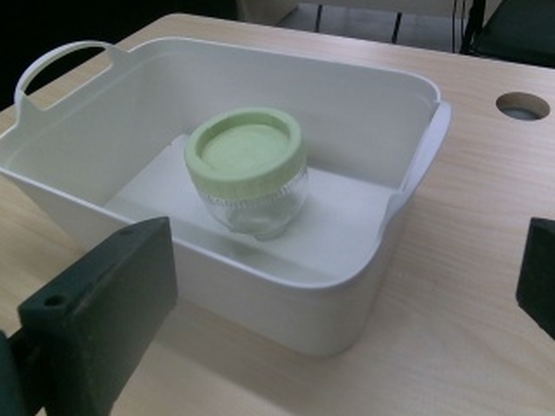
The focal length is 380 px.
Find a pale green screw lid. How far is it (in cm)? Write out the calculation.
Position in the image: (243, 151)
Endpoints: (187, 168), (300, 140)
Size in pixels = sqrt((300 - 187)^2 + (168 - 140)^2) = 116 px
True size: about 7.3 cm
Distance = focal length * true size / size in pixels = 380 * 7.3 / 116 = 23.9 cm
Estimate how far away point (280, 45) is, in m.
0.50
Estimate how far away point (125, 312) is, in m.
0.07
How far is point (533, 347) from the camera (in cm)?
22.3
